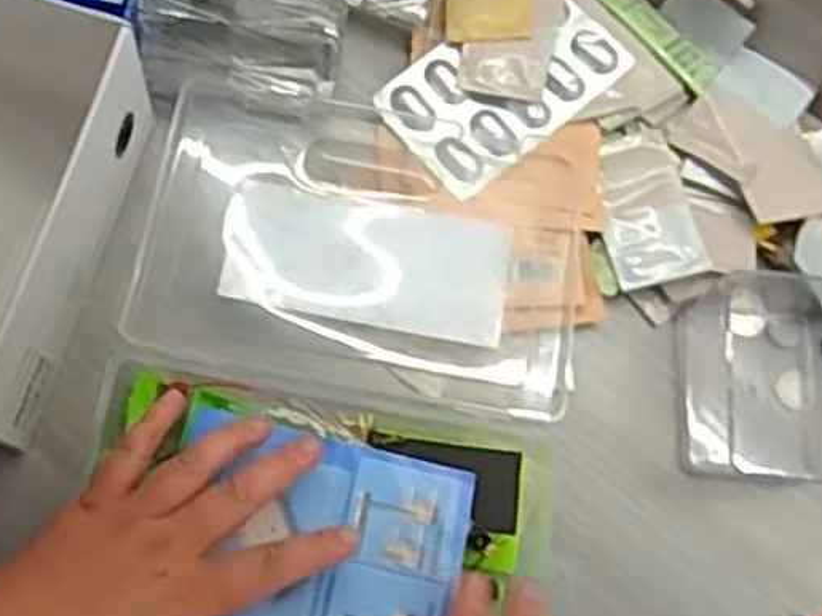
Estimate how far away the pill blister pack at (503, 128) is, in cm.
58.2
